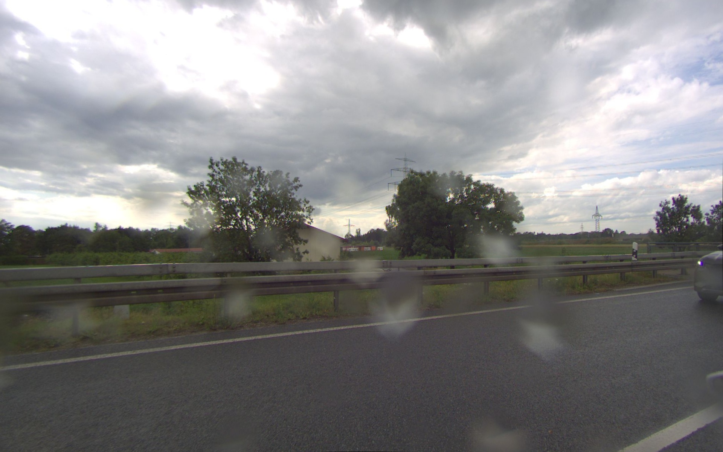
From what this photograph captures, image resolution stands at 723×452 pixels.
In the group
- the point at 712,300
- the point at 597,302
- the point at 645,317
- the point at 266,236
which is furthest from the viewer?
the point at 266,236

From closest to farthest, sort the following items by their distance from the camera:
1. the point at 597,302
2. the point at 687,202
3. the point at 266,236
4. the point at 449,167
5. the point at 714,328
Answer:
the point at 714,328
the point at 597,302
the point at 266,236
the point at 449,167
the point at 687,202

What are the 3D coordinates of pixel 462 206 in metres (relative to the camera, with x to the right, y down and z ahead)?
(8.63, -1.90, 32.51)

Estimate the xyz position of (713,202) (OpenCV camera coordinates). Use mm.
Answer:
(55614, -3961, 58977)

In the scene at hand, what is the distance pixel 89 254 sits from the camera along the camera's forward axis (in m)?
77.8

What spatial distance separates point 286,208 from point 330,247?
153 feet

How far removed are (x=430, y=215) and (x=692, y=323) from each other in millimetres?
26836

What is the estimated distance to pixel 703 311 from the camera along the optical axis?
7.19 metres

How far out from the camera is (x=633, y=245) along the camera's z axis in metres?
11.8

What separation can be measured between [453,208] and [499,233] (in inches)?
183

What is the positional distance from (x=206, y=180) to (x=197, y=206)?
6.28ft

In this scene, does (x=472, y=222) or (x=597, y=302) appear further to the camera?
(x=472, y=222)

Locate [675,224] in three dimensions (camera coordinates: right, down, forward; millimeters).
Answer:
(43362, -601, 51645)

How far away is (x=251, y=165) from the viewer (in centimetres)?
2592

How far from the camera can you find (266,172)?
87.7 feet

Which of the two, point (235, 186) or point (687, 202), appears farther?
point (687, 202)

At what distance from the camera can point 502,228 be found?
105 feet

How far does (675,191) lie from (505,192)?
34.9 meters

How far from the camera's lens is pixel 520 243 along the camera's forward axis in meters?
34.2

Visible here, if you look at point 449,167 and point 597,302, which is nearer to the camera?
point 597,302

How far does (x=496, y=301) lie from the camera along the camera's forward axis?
25.7 ft

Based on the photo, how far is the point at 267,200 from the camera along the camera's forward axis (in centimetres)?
2542

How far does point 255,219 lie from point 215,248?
3.83m
